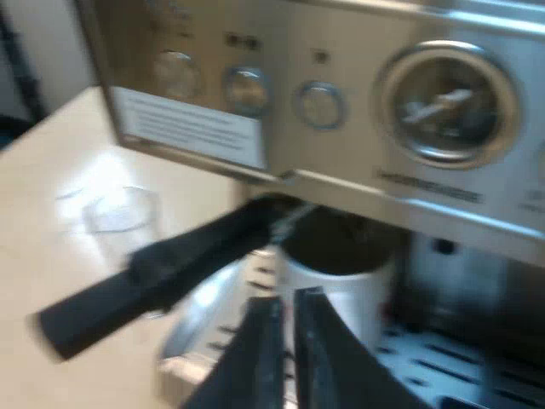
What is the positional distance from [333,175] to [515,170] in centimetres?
6.9

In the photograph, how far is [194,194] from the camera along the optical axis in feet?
1.90

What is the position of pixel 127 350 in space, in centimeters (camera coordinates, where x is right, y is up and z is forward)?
(-12.6, -11.3, 43.2)

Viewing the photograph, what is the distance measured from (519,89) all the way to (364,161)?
62mm

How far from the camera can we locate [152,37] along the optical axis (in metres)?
0.21

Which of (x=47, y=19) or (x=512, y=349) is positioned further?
(x=47, y=19)

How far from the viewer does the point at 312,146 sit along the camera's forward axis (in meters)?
0.21

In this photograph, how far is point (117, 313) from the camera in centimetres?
22.8

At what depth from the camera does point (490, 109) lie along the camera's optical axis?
0.568 ft

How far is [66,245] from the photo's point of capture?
0.52 m

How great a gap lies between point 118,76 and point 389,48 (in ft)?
0.39

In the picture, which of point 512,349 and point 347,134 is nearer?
point 347,134

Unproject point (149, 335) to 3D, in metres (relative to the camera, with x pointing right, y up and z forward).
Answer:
(-0.111, -0.103, 0.442)

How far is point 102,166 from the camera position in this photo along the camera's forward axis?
615 mm

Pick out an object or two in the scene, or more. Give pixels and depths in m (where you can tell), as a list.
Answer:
- measuring glass (119, 217)
- light table (51, 170): 0.609 m
- mug (341, 285): 0.296 m

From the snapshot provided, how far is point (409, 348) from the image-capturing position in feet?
1.21

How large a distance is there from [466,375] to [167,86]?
0.27m

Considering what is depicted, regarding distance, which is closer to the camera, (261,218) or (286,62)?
(286,62)
